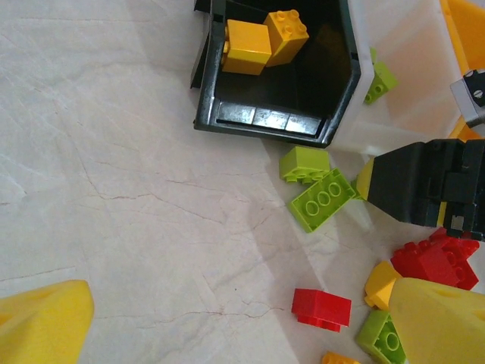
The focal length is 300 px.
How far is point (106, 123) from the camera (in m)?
0.232
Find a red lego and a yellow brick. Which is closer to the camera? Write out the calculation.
Red lego: at (319, 309), depth ≈ 21.2 cm
Yellow brick: at (289, 36), depth ≈ 26.8 cm
Comparison: 21.2 < 26.8
Closer to the camera: red lego
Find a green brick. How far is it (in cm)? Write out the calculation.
Pixel: (329, 193)
Endpoints: (310, 186), (333, 214)
Size in the image = √((333 − 310)² + (214 − 186)²) = 36 px
Actual size ≈ 3.1 cm
Distance from the camera = focal length × actual size ÷ size in the image = 300 × 3.1 ÷ 36 = 25.8 cm
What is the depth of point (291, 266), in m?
0.249
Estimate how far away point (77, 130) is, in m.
0.223
